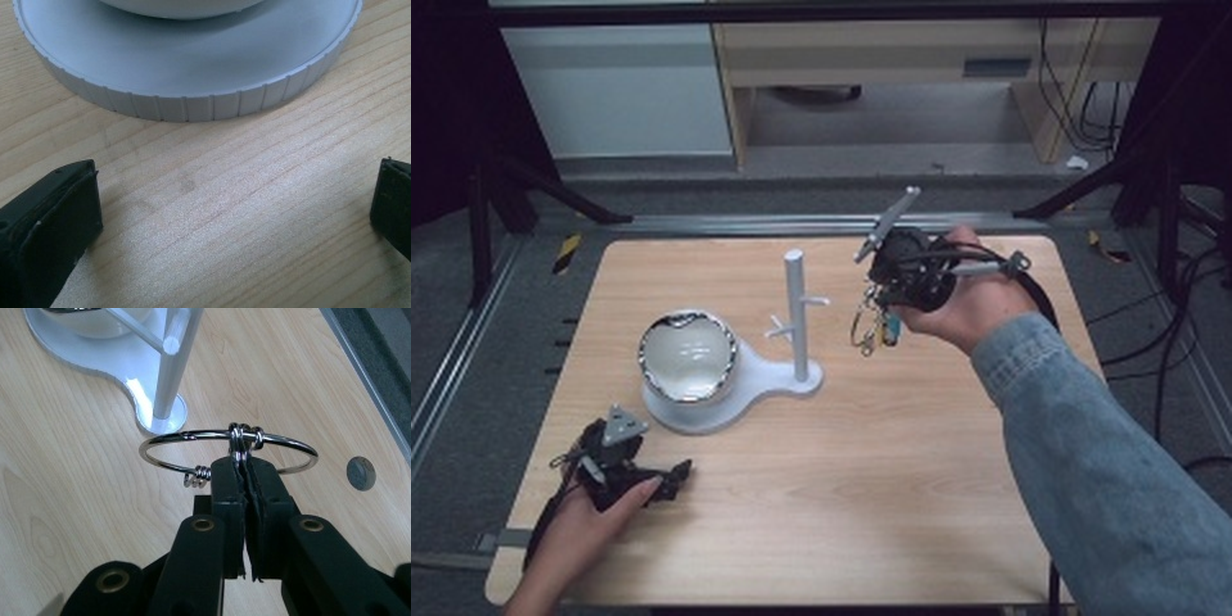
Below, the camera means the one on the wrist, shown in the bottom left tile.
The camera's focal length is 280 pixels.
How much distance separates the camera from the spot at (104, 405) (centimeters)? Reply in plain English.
32.0 centimeters.

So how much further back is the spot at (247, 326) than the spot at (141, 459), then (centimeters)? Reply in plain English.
Something like 6.8 centimeters.

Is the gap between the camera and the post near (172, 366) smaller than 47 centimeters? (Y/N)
Y

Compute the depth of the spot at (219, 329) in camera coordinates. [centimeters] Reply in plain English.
That's 37.4 centimeters.

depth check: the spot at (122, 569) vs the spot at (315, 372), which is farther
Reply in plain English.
The spot at (315, 372), it's more distant.

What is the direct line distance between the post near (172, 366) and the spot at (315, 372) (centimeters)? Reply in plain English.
27.0 centimeters

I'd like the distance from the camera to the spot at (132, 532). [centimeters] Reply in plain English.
Estimated at 30.1 centimeters.

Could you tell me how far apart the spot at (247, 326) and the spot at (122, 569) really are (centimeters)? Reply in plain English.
Close to 39.5 centimeters.

